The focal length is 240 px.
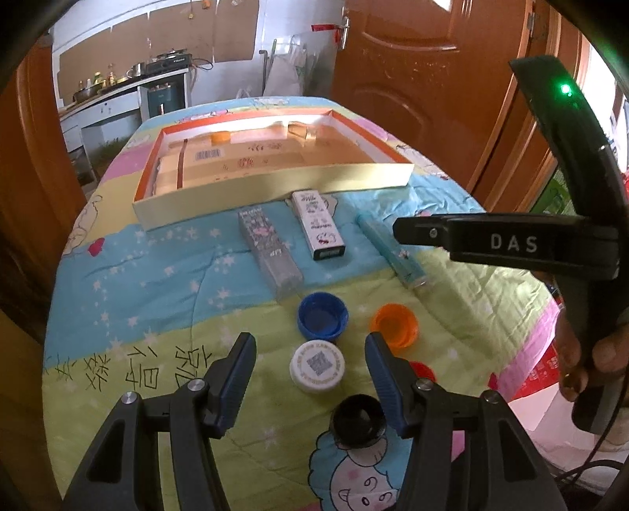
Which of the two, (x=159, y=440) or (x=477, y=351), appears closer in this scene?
(x=159, y=440)

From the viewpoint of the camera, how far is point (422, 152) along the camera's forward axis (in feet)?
2.050

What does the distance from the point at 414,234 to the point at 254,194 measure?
0.464 ft

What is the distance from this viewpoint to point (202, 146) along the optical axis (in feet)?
0.912

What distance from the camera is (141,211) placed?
16.3 cm

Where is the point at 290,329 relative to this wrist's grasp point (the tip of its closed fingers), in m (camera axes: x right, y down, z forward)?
(-0.013, -0.001, 0.015)

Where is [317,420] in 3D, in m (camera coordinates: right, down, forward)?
(0.003, 0.078, 0.114)

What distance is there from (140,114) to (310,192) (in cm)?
190.8

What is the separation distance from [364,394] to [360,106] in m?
1.025

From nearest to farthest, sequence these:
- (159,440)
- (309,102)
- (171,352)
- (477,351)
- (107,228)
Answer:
(159,440) < (171,352) < (477,351) < (107,228) < (309,102)

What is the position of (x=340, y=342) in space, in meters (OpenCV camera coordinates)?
(0.017, 0.042, 0.144)

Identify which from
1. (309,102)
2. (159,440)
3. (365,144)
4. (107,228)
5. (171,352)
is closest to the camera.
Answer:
(159,440)

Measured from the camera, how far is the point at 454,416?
6.1cm

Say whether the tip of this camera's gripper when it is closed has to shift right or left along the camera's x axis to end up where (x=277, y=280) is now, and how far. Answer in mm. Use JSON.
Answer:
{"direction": "left", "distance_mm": 21}

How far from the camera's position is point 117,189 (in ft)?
0.707

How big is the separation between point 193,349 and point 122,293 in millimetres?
77

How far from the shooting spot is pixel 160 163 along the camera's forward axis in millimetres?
240

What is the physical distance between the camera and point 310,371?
0.120 metres

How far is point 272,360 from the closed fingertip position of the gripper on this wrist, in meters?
0.027

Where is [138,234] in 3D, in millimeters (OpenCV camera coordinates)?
(-159, -36, 176)

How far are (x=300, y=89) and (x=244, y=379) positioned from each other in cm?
162.0

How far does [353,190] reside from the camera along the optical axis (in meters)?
0.247

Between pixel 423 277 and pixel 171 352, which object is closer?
pixel 171 352

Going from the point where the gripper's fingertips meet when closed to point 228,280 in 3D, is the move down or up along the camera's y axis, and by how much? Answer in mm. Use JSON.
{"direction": "up", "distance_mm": 30}

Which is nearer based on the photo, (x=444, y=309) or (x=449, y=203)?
(x=444, y=309)

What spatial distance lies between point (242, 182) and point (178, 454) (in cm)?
19.6

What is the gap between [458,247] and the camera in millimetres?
86
